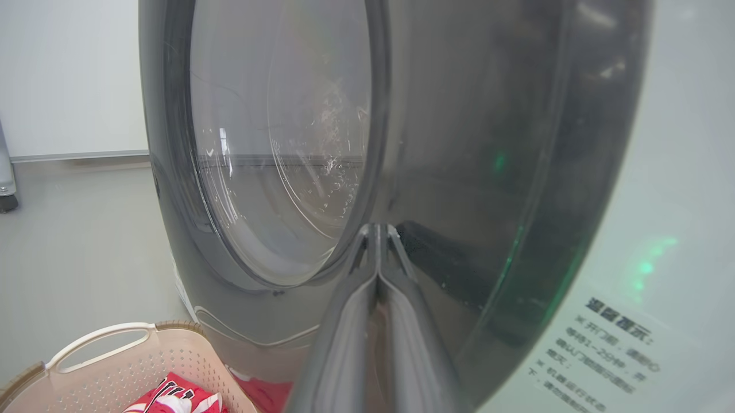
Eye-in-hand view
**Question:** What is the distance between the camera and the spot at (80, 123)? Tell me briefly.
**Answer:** The spot at (80, 123) is at a depth of 87.3 centimeters.

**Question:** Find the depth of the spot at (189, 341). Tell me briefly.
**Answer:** Seen from the camera, the spot at (189, 341) lies at a depth of 41.2 centimeters.

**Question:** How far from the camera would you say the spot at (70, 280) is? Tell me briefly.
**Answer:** From the lens, the spot at (70, 280) is about 57.9 centimeters away.

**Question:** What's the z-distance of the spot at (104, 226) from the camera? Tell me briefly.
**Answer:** The depth of the spot at (104, 226) is 75.9 centimeters.

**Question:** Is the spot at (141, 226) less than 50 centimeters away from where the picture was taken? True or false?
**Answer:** false

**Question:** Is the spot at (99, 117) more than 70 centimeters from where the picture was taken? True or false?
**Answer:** true

